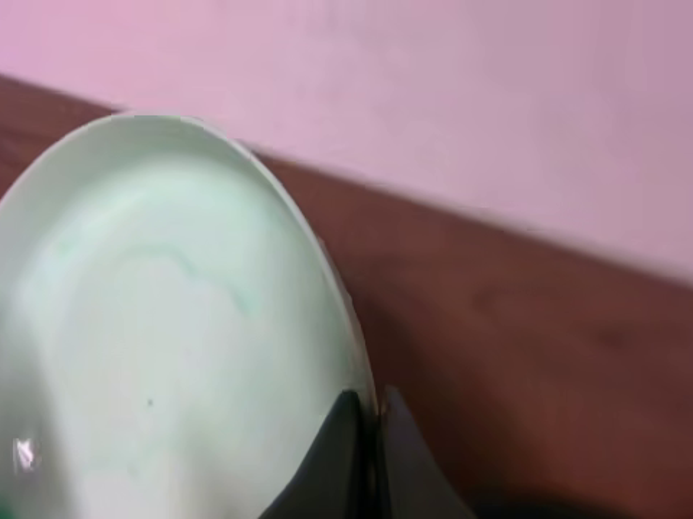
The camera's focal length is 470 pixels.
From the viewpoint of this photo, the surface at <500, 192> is 17.2 inches away.
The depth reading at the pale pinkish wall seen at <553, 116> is 14.7 inches.
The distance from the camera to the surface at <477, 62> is 14.5 inches.
